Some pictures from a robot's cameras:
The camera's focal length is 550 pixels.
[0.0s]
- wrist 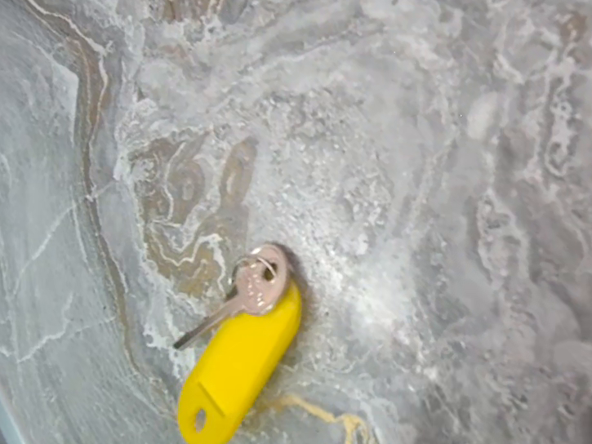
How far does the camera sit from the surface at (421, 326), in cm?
12.9
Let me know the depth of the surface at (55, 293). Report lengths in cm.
20.9
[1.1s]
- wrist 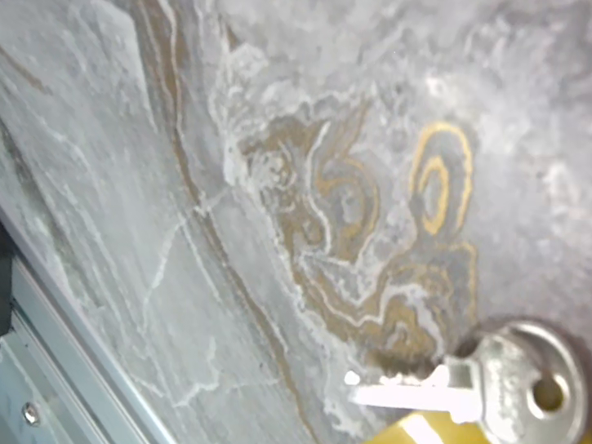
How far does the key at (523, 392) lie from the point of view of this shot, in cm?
7.0
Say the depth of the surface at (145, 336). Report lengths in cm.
16.4
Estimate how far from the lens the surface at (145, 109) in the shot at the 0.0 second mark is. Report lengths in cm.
18.7
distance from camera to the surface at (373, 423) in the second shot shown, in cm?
10.5
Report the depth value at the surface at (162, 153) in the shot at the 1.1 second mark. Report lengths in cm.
13.0
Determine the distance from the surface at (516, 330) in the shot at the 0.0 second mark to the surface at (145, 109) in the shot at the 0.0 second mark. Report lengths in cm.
13.1
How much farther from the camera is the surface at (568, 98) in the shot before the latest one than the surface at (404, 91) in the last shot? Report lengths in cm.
3.1
